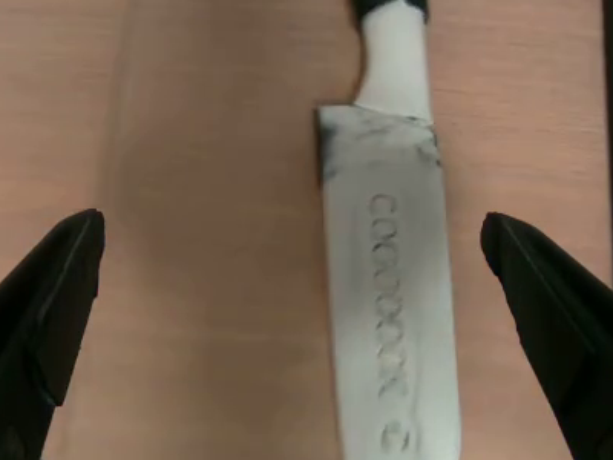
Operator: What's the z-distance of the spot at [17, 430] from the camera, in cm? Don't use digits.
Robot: seven centimetres
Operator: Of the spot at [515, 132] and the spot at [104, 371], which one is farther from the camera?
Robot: the spot at [515, 132]
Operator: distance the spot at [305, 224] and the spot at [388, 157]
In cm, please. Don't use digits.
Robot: four centimetres
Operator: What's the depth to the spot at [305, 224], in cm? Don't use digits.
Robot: twenty centimetres
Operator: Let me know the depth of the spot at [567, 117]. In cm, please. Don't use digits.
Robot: twenty-three centimetres
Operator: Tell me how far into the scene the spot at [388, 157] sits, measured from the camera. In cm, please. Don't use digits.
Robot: twenty centimetres
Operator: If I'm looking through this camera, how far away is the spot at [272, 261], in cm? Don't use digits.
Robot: twenty centimetres
